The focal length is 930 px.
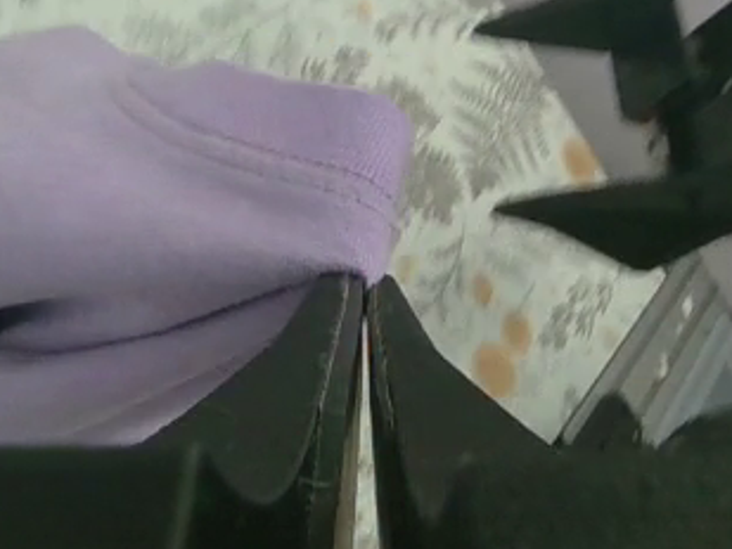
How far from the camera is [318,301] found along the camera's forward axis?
0.415 feet

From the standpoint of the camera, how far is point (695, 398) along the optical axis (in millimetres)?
749

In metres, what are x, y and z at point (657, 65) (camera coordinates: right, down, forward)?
(0.135, -0.097, 0.422)

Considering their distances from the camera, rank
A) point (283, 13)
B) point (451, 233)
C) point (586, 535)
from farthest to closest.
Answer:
point (451, 233) → point (283, 13) → point (586, 535)

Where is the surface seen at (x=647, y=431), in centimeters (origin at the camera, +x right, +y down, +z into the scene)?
(20.8, 11.5, 69.7)

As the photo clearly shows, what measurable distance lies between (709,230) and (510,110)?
13.22 inches

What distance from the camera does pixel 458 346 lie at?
0.595 metres

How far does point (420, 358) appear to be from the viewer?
0.343ft

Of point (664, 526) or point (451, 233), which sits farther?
point (451, 233)

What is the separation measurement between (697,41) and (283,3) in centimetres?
26.9

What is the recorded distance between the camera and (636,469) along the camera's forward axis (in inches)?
1.33

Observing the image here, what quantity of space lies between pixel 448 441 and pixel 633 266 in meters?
0.354

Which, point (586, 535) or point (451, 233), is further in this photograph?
point (451, 233)

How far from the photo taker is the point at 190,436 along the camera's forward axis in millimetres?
84

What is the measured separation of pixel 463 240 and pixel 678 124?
8.84 inches

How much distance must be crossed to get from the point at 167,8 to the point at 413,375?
1.517ft

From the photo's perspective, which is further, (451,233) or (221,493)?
(451,233)

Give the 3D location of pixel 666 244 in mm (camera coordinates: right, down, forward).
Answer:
(129, -13, 398)

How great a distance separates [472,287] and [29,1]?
1.061 ft

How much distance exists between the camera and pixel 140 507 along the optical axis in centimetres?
3.3

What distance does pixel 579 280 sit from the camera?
2.277 ft

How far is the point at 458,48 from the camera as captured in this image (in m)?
0.678

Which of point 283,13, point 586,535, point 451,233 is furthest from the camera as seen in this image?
point 451,233
